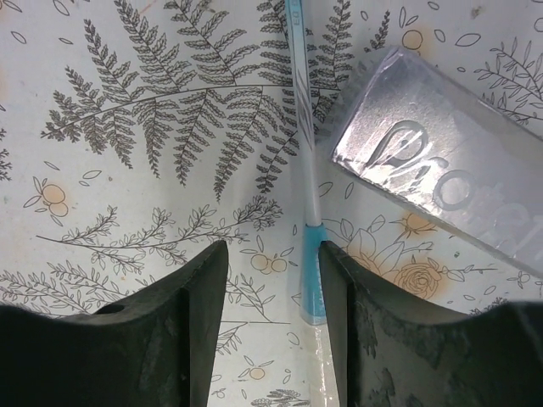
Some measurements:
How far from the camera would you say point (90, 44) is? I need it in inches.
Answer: 5.3in
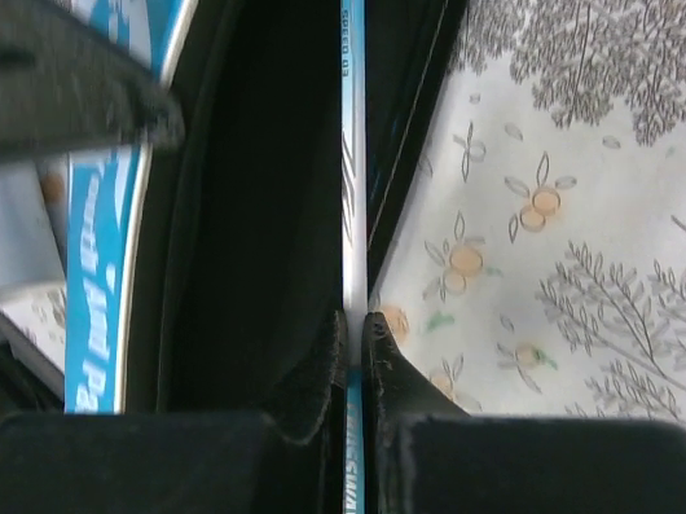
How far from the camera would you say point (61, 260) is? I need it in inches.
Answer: 11.2in
